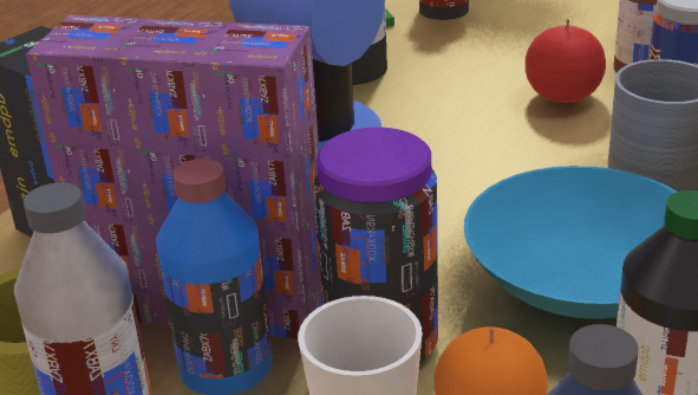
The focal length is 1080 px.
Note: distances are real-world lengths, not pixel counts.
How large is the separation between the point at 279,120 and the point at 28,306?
18.1cm

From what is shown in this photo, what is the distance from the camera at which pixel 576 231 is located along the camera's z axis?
32.37 inches

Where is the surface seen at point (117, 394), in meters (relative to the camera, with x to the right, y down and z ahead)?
(-0.132, 0.112, 0.616)

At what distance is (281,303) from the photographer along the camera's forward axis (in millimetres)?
727

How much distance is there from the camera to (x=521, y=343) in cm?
63.5

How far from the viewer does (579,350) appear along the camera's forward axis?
1.558 feet

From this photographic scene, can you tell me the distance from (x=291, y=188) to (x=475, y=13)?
0.601m

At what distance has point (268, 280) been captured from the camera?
2.360 feet

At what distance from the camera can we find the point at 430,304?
2.268ft

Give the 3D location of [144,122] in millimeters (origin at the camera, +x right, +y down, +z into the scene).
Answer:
(-127, -47, 673)

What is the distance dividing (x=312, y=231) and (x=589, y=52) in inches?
15.04

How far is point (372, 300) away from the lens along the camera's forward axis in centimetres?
59.6

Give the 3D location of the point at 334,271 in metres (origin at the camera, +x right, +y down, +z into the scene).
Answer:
(-0.009, 0.046, 0.670)

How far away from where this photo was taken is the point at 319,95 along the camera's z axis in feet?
2.895

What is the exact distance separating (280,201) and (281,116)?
0.062m

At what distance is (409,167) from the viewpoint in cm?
63.9
